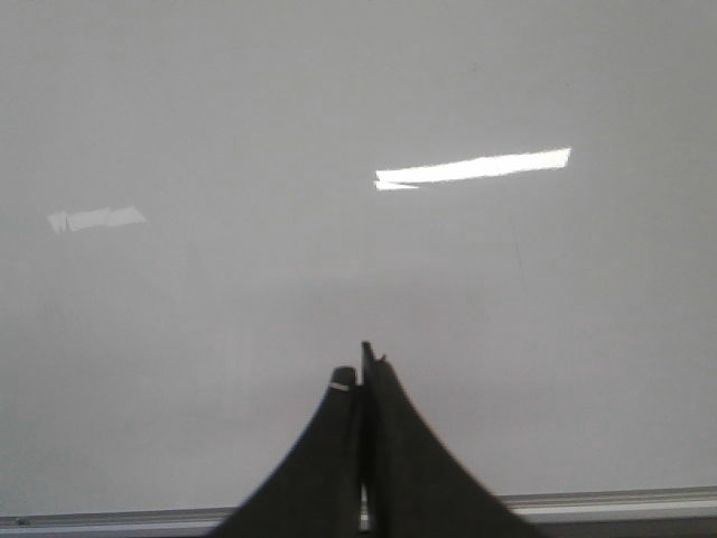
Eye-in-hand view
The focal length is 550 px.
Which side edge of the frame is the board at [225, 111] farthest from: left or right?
Right.
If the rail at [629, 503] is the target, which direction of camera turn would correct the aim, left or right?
Right.
